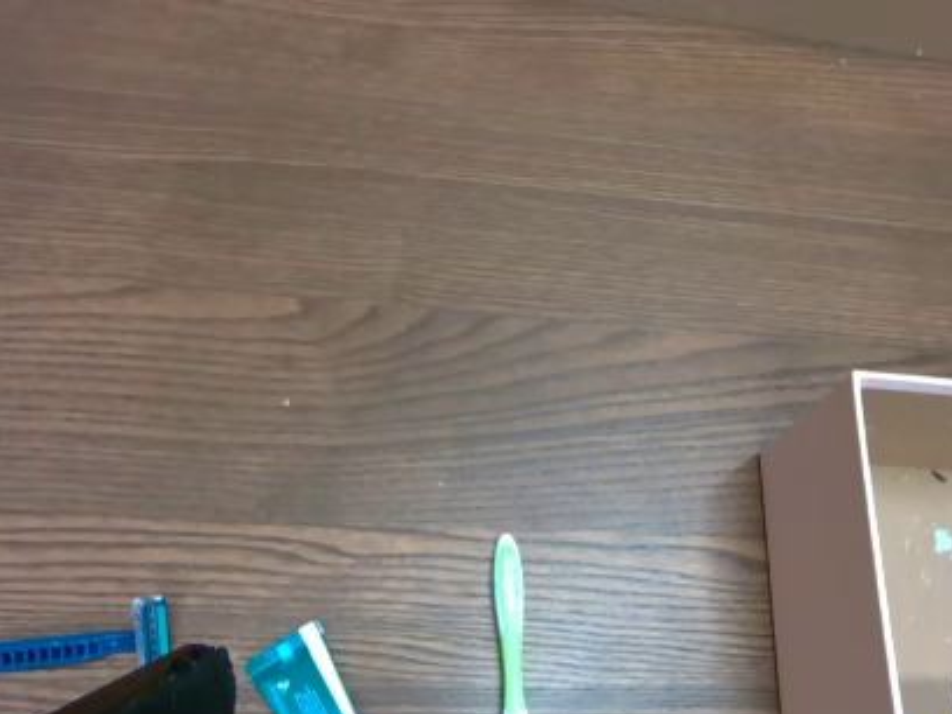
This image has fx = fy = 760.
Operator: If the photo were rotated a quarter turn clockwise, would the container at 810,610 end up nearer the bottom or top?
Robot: bottom
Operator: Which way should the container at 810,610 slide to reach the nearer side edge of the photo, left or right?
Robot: right
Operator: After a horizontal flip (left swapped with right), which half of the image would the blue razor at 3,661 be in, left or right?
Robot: right
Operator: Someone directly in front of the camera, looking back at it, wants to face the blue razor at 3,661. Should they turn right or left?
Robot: right
